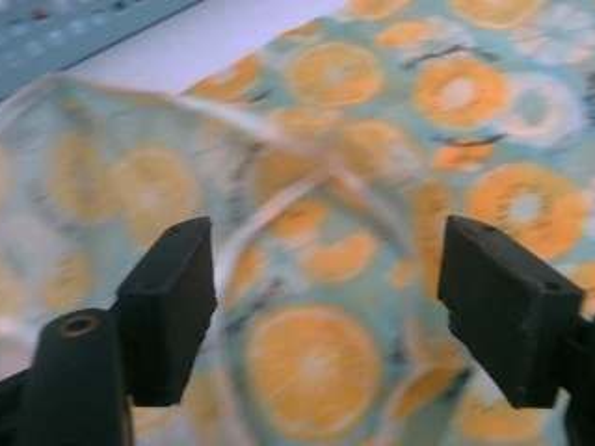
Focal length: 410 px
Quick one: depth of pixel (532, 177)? 18.5 centimetres
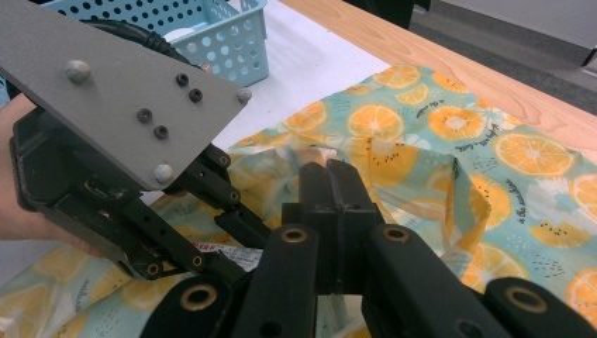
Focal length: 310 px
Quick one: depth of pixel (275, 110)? 32.4 centimetres
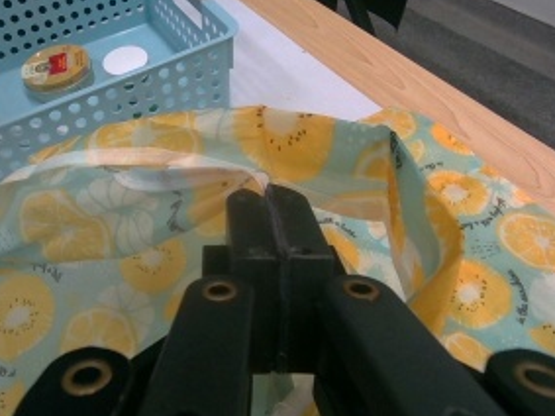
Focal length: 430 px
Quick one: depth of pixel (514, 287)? 29.5 centimetres
